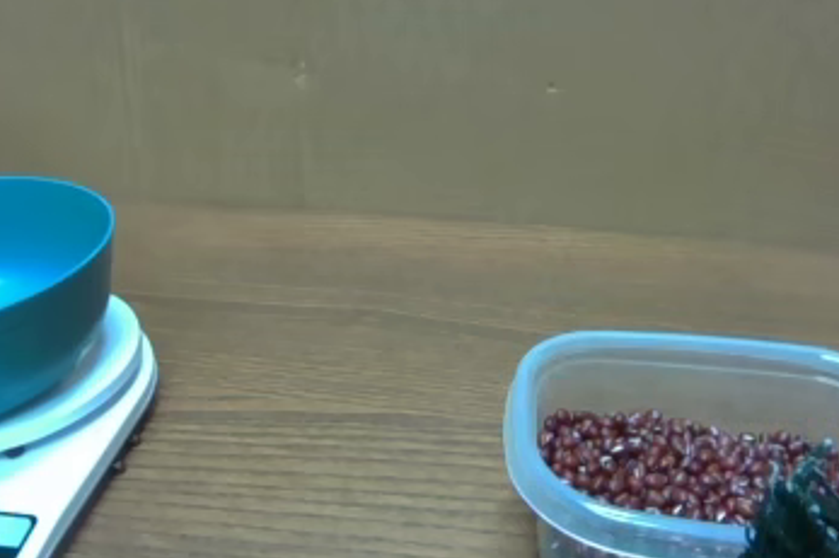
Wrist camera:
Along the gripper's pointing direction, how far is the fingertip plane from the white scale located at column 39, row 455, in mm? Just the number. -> 201
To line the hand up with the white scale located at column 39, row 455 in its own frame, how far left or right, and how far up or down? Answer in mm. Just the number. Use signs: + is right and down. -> -150, 163
